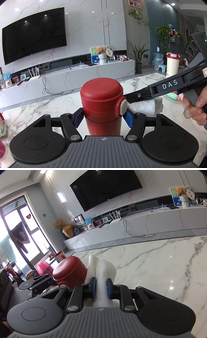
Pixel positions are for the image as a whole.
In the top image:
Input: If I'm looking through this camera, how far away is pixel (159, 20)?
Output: Looks like 196.6 centimeters.
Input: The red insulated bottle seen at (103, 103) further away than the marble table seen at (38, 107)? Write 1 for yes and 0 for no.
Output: 0
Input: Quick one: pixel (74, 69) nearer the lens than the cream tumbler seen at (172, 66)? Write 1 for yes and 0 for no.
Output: 0
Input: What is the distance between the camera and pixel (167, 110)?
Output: Estimated at 30.9 centimeters.
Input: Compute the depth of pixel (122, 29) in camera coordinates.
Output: It's about 172.9 centimeters away.
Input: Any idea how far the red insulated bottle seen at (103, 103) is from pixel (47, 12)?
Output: Around 175.9 centimeters, point to point.
